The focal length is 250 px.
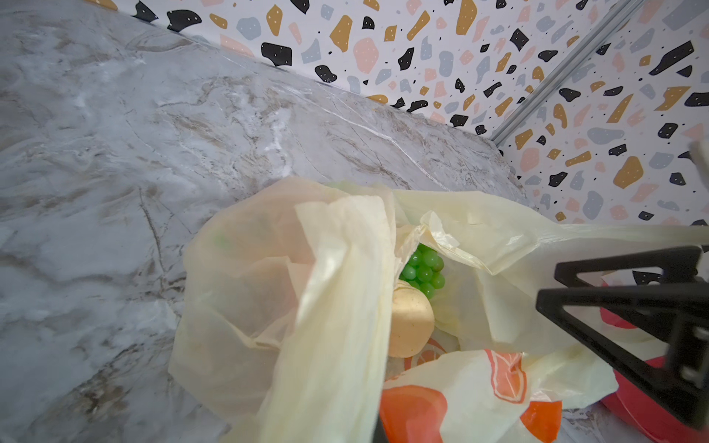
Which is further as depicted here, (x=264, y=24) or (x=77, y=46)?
(x=264, y=24)

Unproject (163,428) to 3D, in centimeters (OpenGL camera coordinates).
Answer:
(-12.6, -12.5, -16.7)

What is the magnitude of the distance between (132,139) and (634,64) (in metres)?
0.904

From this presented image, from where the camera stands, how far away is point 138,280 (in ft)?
0.661

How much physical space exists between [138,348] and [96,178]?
15.2cm

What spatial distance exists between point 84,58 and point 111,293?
0.272m

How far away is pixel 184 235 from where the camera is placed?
234 millimetres

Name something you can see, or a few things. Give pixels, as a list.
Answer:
- film (337, 306)

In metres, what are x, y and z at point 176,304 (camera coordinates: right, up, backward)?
(-0.143, -0.057, -0.204)

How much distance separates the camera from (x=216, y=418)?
0.181 metres

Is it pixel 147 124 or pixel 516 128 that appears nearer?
pixel 147 124

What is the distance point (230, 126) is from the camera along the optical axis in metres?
0.325

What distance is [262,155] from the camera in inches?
12.74

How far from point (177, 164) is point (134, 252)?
10.1cm

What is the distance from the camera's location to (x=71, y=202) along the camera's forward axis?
0.685ft

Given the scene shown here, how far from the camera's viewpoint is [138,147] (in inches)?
10.10

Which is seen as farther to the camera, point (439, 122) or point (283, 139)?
point (439, 122)

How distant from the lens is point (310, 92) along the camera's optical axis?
44.8 centimetres
